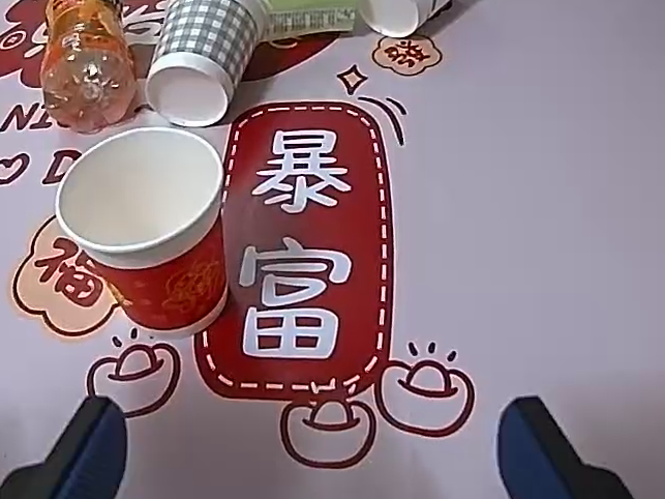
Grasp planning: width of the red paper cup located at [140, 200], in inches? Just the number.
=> 2.5
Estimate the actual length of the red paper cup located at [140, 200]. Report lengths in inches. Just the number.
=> 3.5
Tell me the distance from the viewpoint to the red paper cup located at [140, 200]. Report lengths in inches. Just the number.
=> 10.8
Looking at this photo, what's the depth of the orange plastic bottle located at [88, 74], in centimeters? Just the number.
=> 37.3
